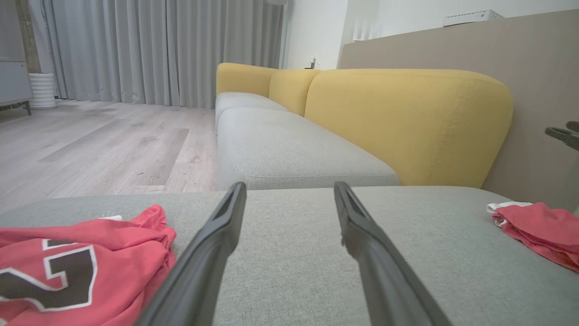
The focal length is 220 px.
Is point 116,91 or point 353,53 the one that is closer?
point 353,53

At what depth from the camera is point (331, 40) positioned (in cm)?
187.1

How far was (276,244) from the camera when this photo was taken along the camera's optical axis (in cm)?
27.0

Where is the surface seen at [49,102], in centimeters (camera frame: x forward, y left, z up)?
(218.7, 252.7, 74.9)

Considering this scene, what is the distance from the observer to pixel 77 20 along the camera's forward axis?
98.03 inches

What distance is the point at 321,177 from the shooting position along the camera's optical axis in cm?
62.2

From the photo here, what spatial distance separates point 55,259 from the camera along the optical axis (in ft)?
0.47

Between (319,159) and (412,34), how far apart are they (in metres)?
0.97

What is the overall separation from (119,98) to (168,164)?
246.7 cm

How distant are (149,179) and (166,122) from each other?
1.37m

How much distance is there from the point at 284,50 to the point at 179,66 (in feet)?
4.90

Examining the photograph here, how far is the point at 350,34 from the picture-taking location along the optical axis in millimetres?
1696

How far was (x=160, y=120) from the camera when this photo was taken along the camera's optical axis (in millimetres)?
2303

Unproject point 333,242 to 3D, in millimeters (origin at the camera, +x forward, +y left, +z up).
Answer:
(284, -57, -89)

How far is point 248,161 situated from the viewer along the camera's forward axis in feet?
2.04

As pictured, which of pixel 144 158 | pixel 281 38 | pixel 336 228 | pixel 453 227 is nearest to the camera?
pixel 336 228

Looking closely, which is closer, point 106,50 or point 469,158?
point 469,158

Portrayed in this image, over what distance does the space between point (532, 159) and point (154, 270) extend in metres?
1.02

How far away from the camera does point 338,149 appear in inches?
30.73

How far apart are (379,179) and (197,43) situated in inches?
130.43

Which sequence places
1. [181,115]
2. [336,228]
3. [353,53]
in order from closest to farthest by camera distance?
[336,228] < [353,53] < [181,115]

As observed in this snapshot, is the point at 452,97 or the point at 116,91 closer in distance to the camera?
the point at 452,97

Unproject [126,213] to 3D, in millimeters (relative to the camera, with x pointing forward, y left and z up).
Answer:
(310, 233, -58)
